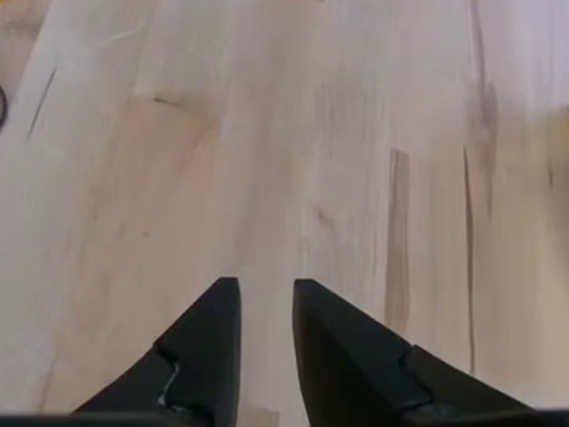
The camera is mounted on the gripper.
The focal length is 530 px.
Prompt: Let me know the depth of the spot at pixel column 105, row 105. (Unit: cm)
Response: About 22.7 cm from the camera.

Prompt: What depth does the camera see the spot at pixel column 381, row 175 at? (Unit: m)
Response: It's 0.269 m away.

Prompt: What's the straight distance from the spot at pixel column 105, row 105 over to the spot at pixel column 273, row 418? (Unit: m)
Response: Somewhere around 0.149 m.

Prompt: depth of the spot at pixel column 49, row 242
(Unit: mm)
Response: Close to 198 mm.

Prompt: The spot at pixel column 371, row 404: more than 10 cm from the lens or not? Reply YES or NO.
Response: NO

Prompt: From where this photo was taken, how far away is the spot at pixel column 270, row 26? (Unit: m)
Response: It's roughly 0.278 m from the lens.

